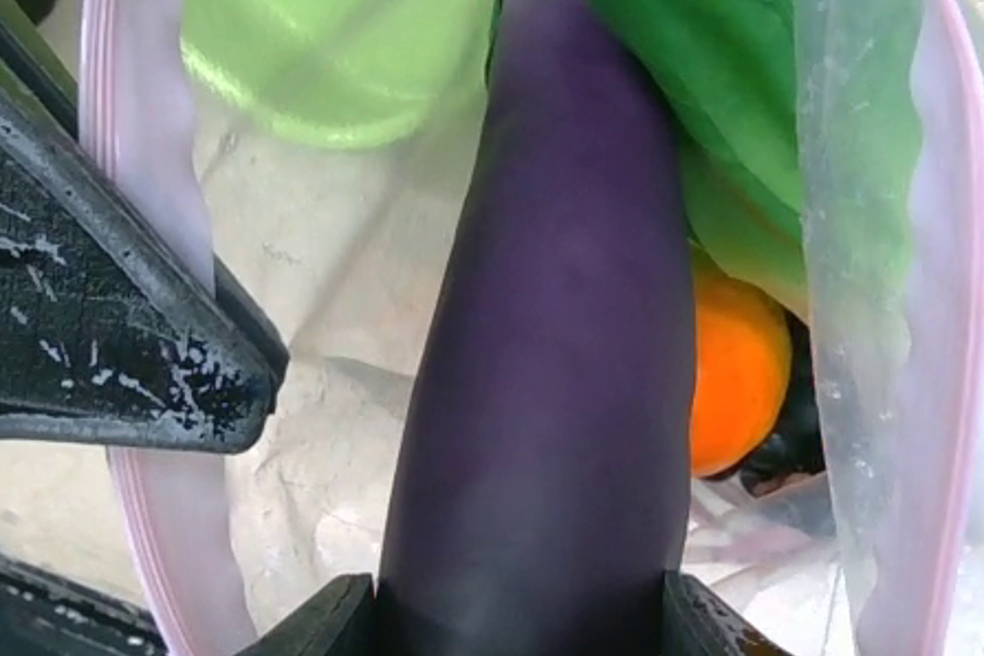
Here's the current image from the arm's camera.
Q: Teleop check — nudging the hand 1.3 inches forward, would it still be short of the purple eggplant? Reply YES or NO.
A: NO
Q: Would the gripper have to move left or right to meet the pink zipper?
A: right
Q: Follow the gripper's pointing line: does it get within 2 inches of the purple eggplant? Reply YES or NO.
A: YES
